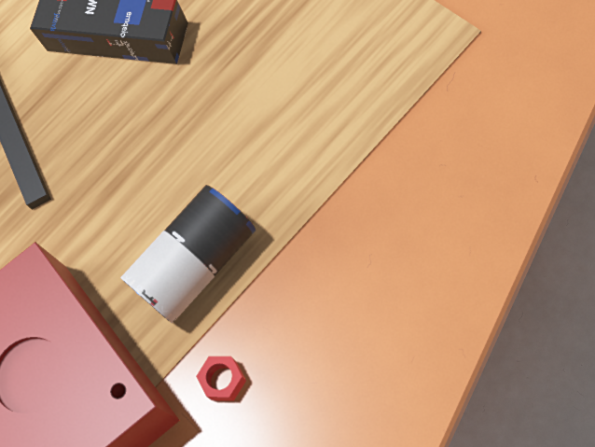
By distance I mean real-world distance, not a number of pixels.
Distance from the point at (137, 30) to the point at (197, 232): 125mm
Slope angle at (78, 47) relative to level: 90°
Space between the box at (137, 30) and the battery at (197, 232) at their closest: 85mm
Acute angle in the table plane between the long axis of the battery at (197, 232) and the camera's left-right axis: 48°
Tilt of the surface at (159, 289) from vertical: 61°
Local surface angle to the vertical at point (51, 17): 90°
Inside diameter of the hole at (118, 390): 7mm
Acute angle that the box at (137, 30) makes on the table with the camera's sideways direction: 12°
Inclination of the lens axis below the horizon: 67°
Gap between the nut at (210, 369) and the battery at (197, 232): 24mm
